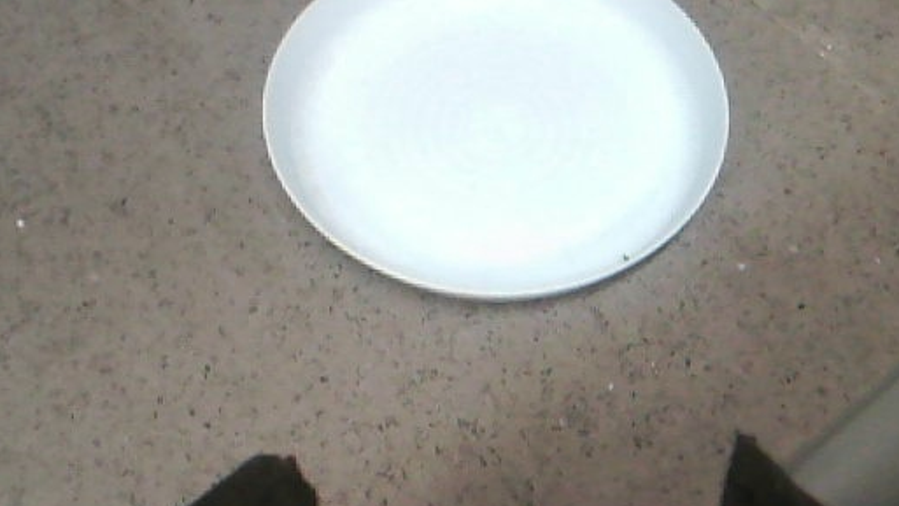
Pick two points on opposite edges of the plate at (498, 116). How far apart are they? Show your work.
Physical span ≈ 18.2 cm
Edges: (263, 120), (728, 120)
Span in pixels = 728 - 263 = 465 px
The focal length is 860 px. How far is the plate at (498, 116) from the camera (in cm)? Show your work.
Depth = focal length * physical span / span in pixels = 860 * 18.2 / 465 = 33.7 cm
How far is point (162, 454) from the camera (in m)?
0.293
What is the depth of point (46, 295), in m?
0.318
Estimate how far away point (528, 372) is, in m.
0.312
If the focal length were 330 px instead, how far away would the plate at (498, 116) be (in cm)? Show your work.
Depth = focal length * physical span / span in pixels = 330 * 18.2 / 465 = 12.9 cm
